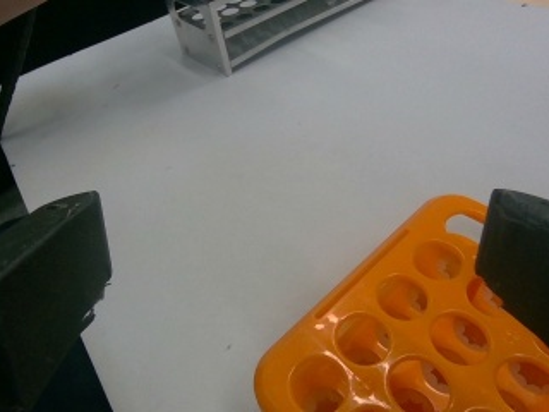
What is the depth separation between the spot at (108, 376) and the spot at (129, 107), the farther of the two? Use a full sentence. -> The depth of the spot at (129, 107) exceeds that of the spot at (108, 376) by 18.8cm.
Tell me if the spot at (21, 256) is farther away than the spot at (7, 157). Return a boolean. -> false
Say the depth of the spot at (426, 278). Use a full sentence. -> The image puts the spot at (426, 278) at a depth of 14.2cm.
